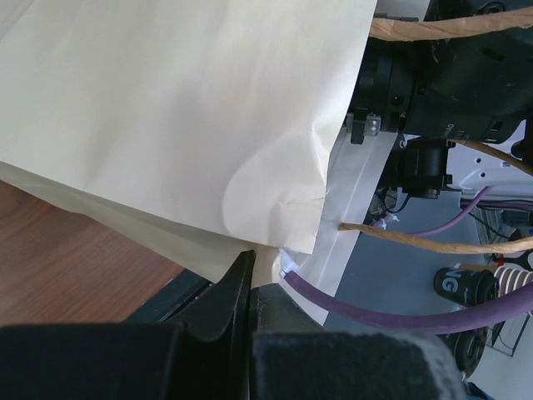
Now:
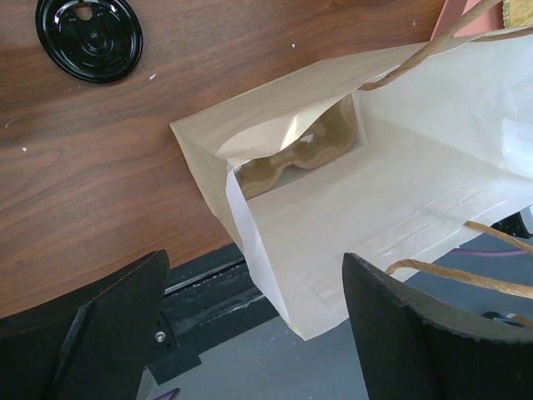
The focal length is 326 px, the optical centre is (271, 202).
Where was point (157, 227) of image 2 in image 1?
[50, 306]
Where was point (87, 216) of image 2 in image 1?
out of view
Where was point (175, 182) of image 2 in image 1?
[58, 241]
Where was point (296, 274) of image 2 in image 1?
hidden
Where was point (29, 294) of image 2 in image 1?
out of view
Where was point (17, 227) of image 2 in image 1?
out of view
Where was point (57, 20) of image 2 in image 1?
out of view
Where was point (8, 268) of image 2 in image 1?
out of view
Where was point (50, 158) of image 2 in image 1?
out of view
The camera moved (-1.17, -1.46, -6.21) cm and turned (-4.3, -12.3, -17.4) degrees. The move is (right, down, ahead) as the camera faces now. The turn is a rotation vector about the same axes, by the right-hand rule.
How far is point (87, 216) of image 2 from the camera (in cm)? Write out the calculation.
In image 1: out of view, so can't triangulate
Depth by eye ≈ 37.2 cm
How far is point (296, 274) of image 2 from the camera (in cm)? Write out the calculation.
In image 1: hidden, so can't triangulate
Depth by eye ≈ 23.6 cm
